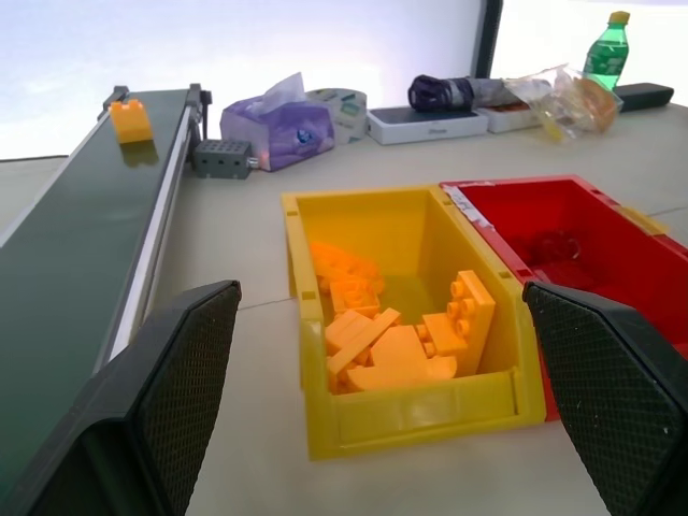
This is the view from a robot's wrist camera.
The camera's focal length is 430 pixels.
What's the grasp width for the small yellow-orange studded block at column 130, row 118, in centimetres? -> I'd estimate 3.3 cm.
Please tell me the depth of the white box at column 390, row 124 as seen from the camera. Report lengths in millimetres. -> I'd estimate 605 mm.
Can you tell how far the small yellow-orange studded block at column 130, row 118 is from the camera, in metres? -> About 0.417 m.
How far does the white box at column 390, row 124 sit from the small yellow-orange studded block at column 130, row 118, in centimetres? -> They're about 33.9 cm apart.
